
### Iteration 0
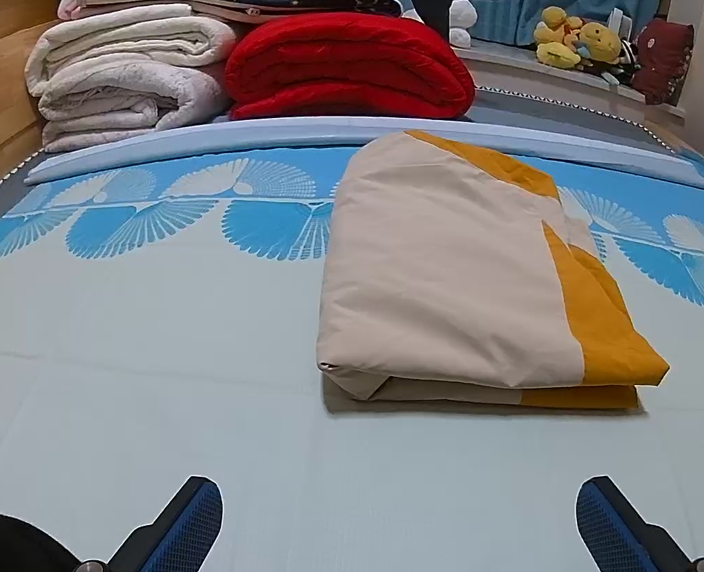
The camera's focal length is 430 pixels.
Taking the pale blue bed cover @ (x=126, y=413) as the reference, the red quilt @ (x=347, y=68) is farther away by 53.4 cm.

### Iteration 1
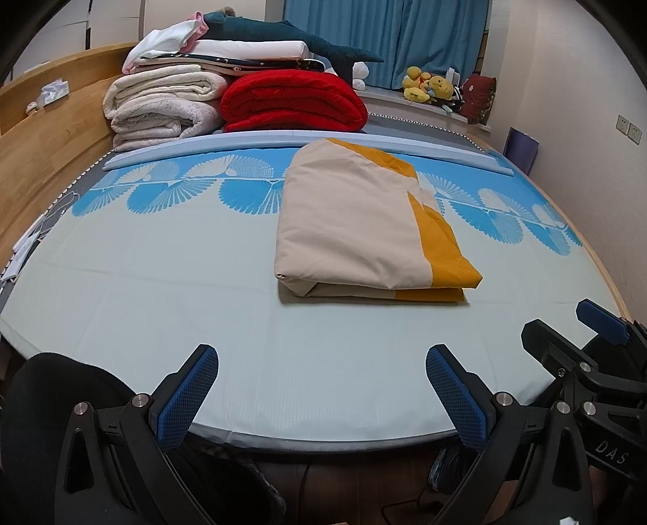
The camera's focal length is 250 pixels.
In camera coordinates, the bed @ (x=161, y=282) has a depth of 33.9 cm.
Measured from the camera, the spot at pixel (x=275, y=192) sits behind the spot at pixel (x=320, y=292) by 19.3 cm.
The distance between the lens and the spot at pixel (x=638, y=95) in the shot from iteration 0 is 121.5 cm.
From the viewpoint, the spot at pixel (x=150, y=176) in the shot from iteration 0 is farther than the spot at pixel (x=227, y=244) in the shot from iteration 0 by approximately 20.6 cm.
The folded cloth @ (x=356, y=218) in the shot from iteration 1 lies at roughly 36.2 cm from the camera.
